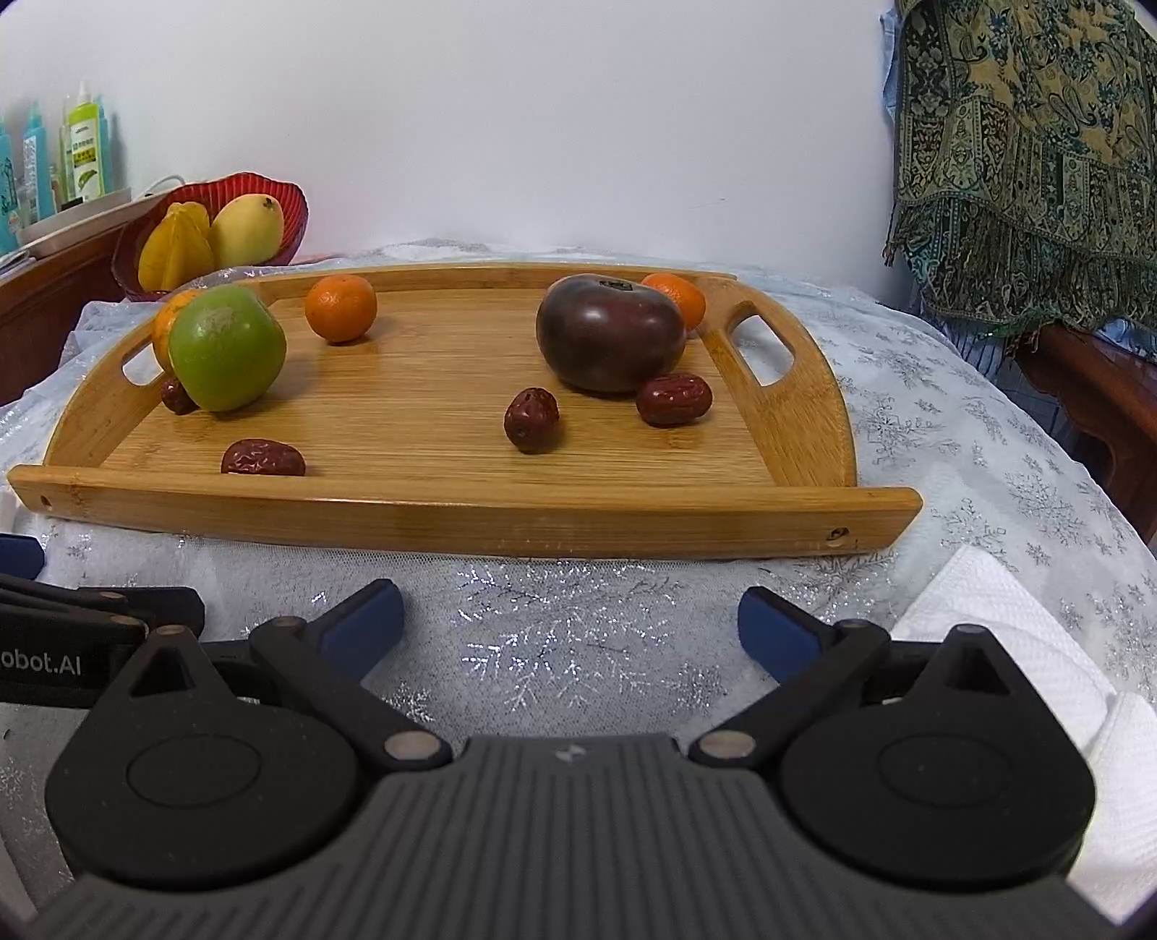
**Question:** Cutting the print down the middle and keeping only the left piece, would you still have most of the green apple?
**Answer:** yes

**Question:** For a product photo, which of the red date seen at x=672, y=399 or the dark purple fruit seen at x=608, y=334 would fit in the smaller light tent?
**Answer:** the red date

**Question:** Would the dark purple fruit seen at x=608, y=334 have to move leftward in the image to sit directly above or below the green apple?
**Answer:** yes

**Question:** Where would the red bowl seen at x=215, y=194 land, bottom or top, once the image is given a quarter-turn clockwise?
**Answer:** top

